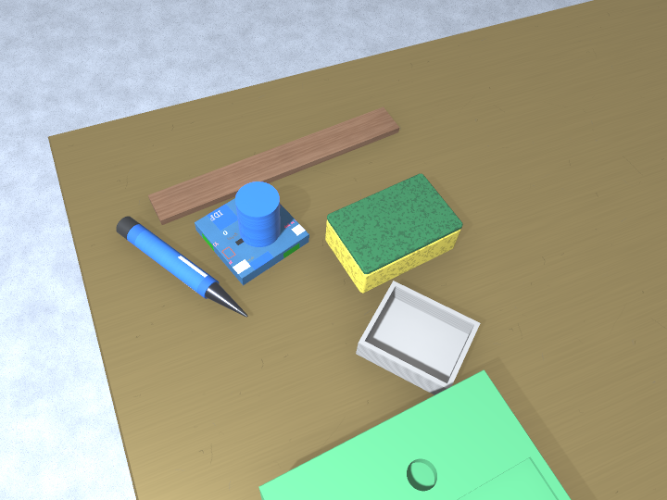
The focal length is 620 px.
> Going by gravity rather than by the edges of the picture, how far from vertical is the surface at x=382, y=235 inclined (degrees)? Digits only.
90
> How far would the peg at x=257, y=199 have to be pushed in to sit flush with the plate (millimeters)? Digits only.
47
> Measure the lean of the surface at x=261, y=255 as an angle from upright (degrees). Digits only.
90
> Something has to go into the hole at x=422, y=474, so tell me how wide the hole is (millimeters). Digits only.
21
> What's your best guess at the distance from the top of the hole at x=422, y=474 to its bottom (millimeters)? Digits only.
10
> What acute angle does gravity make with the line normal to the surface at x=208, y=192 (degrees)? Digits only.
0
